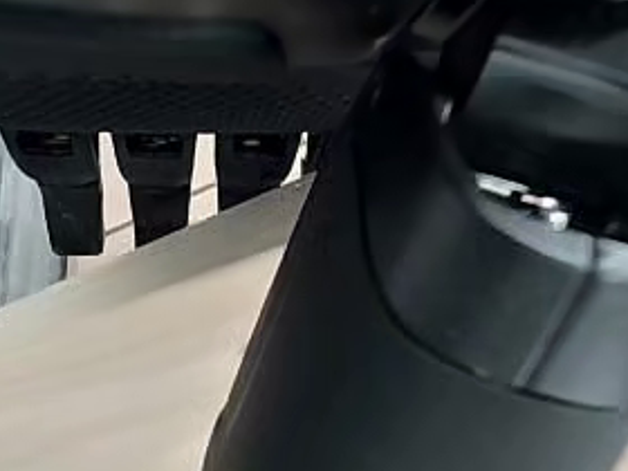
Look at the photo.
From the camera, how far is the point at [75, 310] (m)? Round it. about 0.14 metres
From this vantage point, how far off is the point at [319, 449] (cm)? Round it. about 6 centimetres
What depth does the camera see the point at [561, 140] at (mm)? about 57 millimetres
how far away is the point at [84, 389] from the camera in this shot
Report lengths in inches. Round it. about 6 inches
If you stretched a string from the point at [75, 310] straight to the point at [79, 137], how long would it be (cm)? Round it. about 4 centimetres
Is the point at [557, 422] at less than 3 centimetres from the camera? nope
